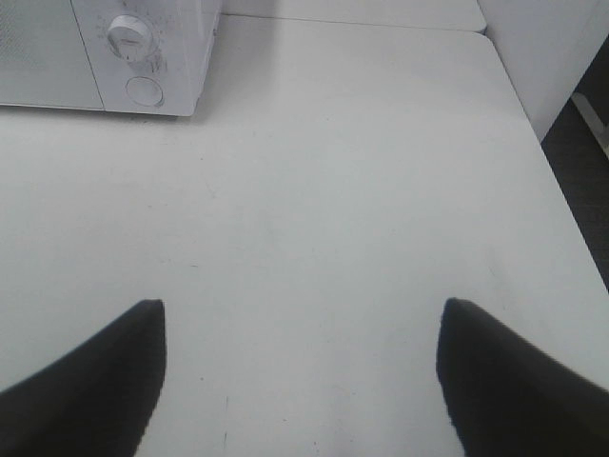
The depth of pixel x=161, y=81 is 18.6 in.
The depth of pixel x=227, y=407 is 13.3 in.
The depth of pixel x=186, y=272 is 15.9 in.
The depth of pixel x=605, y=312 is 16.2 in.
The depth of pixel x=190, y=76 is 18.7 in.
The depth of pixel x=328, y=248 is 17.0 in.
